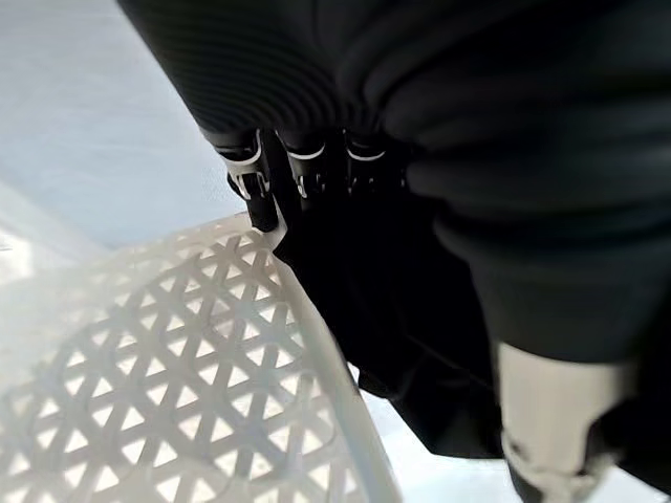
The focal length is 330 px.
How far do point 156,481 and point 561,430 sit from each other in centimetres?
13.6

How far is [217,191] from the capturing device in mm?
619

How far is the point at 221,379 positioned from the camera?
13.7 cm

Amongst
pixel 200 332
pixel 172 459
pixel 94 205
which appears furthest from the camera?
pixel 94 205

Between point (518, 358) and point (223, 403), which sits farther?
point (223, 403)

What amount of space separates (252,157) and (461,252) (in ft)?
0.274

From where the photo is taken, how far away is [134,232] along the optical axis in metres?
0.585

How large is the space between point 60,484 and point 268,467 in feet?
0.277

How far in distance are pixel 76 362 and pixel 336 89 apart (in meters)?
0.164

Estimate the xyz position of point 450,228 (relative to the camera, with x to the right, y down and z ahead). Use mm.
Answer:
(22, -8, 66)

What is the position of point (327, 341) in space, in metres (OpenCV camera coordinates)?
(-0.006, 0.030, 0.139)

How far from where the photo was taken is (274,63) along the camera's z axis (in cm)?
6.6

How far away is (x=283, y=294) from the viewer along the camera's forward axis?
147mm

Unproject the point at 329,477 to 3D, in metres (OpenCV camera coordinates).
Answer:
(-0.005, 0.074, 0.118)

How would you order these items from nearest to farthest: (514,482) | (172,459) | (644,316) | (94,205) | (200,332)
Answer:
1. (644,316)
2. (514,482)
3. (172,459)
4. (200,332)
5. (94,205)

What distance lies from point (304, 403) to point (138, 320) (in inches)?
3.61

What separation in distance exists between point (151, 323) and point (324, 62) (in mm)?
143

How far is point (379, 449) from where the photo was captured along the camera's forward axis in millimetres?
123

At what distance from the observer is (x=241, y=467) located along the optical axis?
121mm

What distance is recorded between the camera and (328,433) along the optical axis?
0.396 ft

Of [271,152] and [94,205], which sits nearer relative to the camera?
[271,152]

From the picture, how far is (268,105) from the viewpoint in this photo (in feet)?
0.253

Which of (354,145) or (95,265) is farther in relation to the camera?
(95,265)
